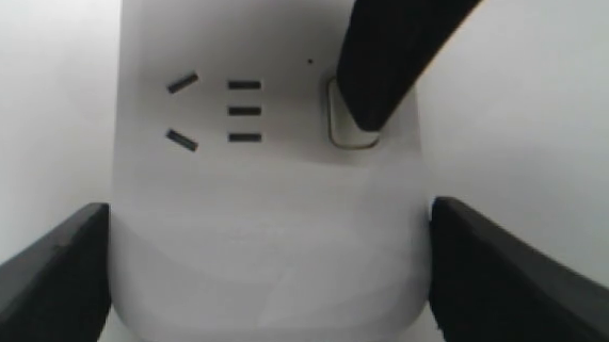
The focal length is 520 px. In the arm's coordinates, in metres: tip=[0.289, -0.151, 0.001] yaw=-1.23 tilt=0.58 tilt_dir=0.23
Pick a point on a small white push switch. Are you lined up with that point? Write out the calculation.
Small white push switch: pixel (342, 141)
Spot straight below the gripper: (273, 260)
Error right in the image ≈ 0.013 m
Error up in the image ≈ 0.024 m
Image right, in the arm's axes = (cos(yaw), sin(yaw)) = (cos(-1.23), sin(-1.23)) = (0.334, -0.942)
Image up, in the arm's axes = (-sin(yaw), cos(yaw)) = (0.942, 0.334)
Move = error right * image right + error up * image up = 0.013 * (0.334, -0.942) + 0.024 * (0.942, 0.334) = (0.027, -0.004) m
Goal = tip + move = (0.289, -0.151) + (0.027, -0.004) = (0.316, -0.155) m
Length of the move = sqrt(0.027^2 + (-0.004)^2) = 0.027 m
Lined up (within 0.02 m)? 0.027 >= 0.02, so no
